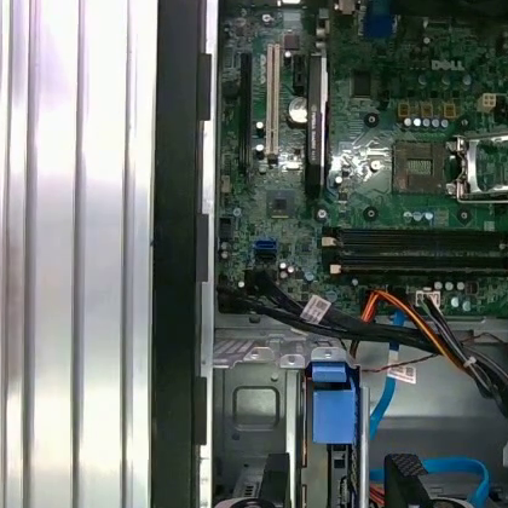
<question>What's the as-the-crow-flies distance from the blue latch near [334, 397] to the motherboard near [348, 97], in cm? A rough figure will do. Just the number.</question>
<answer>25</answer>
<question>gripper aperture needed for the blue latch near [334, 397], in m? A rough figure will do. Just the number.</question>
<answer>0.02</answer>
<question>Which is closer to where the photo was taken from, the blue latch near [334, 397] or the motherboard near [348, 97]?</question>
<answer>blue latch</answer>
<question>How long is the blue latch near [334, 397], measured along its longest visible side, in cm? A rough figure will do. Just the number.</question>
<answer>4</answer>
